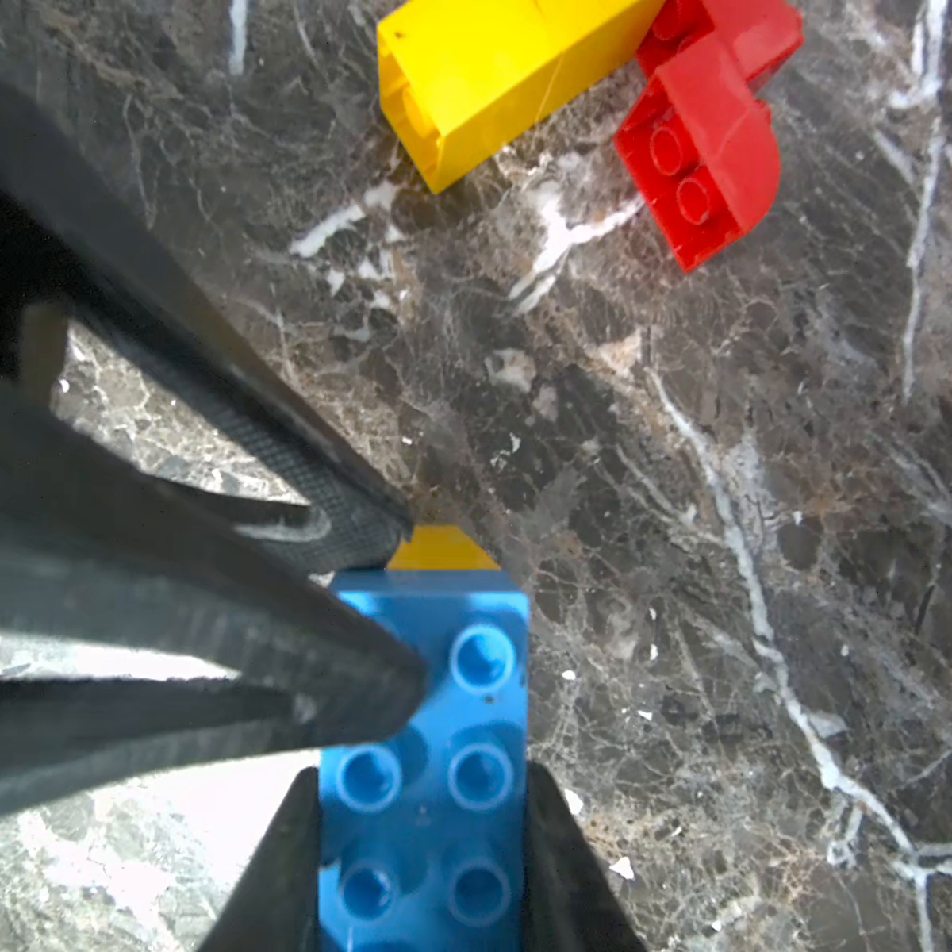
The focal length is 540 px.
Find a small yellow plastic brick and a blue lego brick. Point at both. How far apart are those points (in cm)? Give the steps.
Small yellow plastic brick: at (480, 64), depth ≈ 14.0 cm
Blue lego brick: at (422, 838), depth ≈ 8.1 cm
Difference across the image ≈ 15.3 cm
Depth difference = 14.0 − 8.1 = 5.9 cm
Straight-line distance = √(difference across the image² + depth difference²) = √(15.3² + 5.9²) = 16.4 cm
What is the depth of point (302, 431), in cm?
8.0
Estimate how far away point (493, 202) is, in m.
0.17
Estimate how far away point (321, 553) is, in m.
0.09
